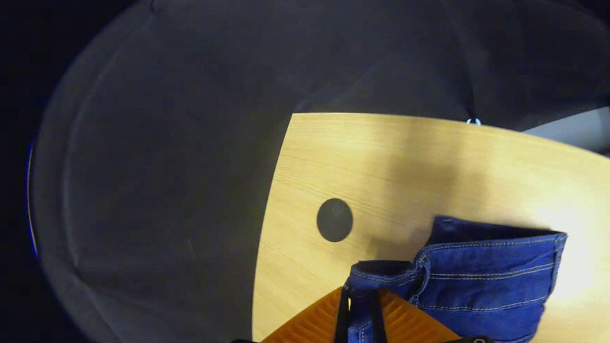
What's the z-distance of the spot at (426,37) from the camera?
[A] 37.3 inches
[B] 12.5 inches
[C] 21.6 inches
[B]
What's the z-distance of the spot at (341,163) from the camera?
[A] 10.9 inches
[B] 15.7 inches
[A]
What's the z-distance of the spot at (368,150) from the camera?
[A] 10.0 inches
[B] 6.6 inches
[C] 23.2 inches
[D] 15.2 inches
[A]
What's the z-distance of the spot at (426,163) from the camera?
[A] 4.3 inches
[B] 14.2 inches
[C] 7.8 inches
[C]
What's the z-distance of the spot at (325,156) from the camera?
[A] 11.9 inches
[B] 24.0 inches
[A]
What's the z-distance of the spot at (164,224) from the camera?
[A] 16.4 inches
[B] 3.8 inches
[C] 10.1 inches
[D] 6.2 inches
[C]
